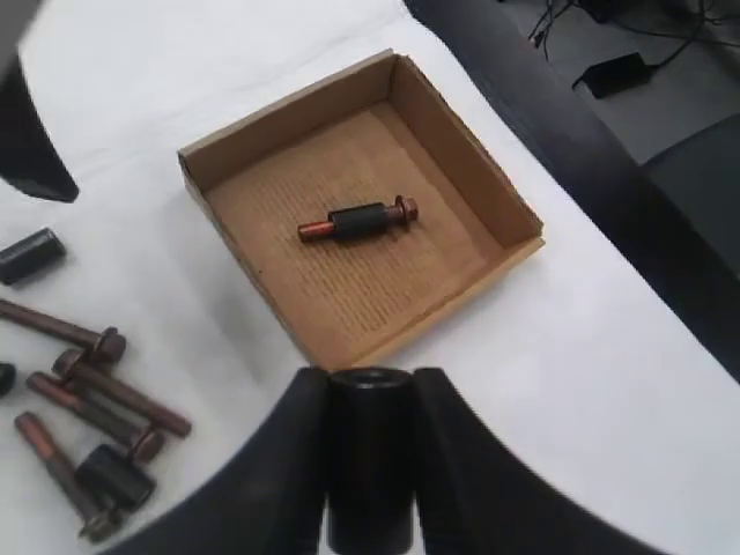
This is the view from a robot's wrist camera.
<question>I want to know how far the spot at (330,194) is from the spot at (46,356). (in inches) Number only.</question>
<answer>7</answer>
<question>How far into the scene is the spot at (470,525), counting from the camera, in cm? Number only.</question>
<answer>7</answer>
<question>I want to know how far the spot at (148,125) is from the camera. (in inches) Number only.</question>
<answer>14</answer>
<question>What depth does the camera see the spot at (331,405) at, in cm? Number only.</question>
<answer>11</answer>
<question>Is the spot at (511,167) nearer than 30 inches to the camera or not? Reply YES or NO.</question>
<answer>YES.</answer>
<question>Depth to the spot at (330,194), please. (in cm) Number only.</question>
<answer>36</answer>
